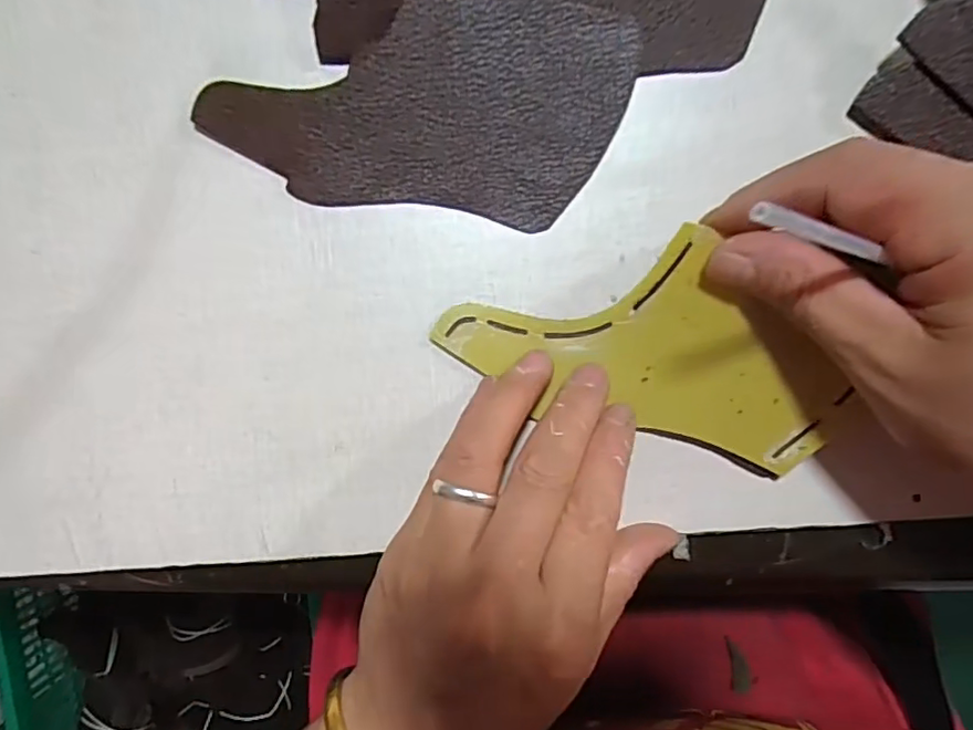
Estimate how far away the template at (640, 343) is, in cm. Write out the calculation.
Opposite edges: (454, 306), (841, 404)
Real span ≈ 13.8 cm
Span in the image = sqrt((841 - 454)^2 + (404 - 306)^2) = 399 px
Focal length ≈ 640 px
Distance from the camera = focal length * real span / span in the image = 640 * 13.8 / 399 = 22.1 cm
